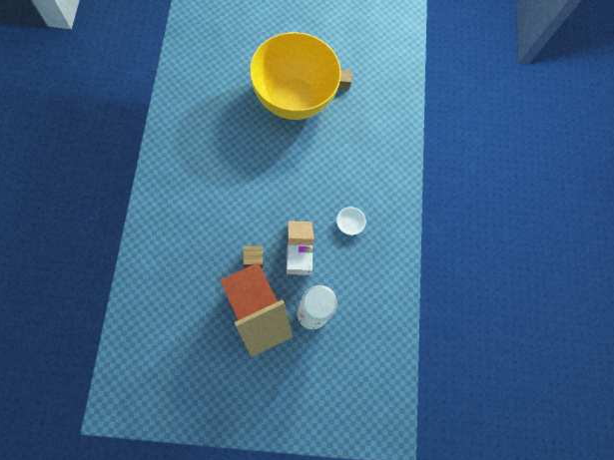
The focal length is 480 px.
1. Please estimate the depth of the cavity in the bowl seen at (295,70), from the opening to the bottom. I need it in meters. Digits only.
0.081
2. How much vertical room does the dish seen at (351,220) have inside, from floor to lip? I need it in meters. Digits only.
0.012
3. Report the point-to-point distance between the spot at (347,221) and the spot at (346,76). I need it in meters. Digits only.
0.293
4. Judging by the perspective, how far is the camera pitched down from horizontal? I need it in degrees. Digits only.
72
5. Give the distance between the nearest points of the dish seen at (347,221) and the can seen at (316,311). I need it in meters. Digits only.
0.129
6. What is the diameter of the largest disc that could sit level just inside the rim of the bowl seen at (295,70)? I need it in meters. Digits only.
0.160
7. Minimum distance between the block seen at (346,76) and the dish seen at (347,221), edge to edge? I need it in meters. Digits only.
0.256
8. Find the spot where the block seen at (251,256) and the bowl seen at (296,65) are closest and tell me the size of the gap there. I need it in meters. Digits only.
0.241
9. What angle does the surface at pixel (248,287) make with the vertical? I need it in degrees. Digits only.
90
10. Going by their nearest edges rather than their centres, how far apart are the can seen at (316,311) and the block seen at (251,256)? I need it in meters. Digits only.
0.092
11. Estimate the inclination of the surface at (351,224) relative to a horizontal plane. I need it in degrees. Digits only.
0
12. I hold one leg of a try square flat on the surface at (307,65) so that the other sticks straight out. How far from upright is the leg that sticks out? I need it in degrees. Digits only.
52
